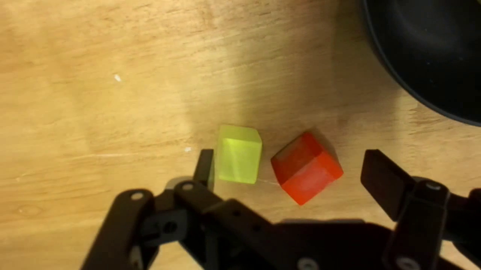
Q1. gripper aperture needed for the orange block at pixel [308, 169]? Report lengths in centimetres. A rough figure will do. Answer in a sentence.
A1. The width across the orange block at pixel [308, 169] works out to 4 cm.

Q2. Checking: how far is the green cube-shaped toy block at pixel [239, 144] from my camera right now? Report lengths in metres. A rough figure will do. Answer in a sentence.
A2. Looking through the camera, the green cube-shaped toy block at pixel [239, 144] is about 0.19 m away.

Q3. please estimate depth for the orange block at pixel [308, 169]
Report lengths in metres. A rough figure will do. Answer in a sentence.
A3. The orange block at pixel [308, 169] sits 0.19 m from the camera.

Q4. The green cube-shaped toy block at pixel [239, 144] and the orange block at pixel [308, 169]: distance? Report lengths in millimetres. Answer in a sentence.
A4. The Euclidean distance from the green cube-shaped toy block at pixel [239, 144] to the orange block at pixel [308, 169] measures 50 mm.

